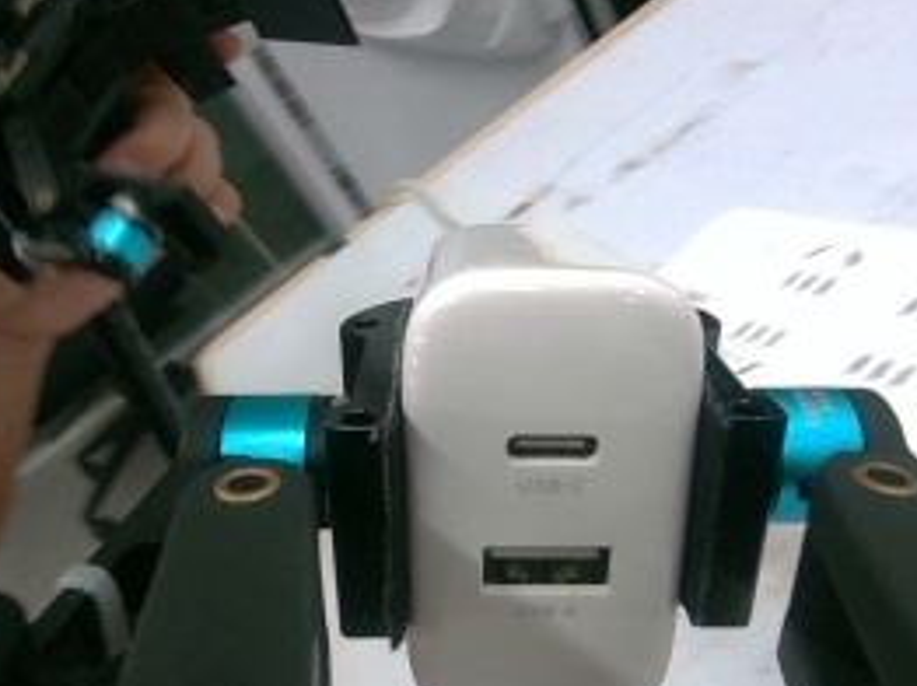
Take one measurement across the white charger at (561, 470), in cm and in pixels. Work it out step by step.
Real size ~ 3.3 cm
Endpoints: (411, 470), (691, 470)
Size in the image = 691 - 411 = 280 px
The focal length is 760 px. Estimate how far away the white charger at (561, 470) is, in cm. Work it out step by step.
Depth = focal length * real size / size in the image = 760 * 3.3 / 280 = 9.0 cm
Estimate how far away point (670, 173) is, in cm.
40.6
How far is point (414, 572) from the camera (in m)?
0.09
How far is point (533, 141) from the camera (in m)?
0.54
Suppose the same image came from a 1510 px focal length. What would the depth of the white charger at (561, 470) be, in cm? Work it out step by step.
Depth = focal length * real size / size in the image = 1510 * 3.3 / 280 = 17.8 cm
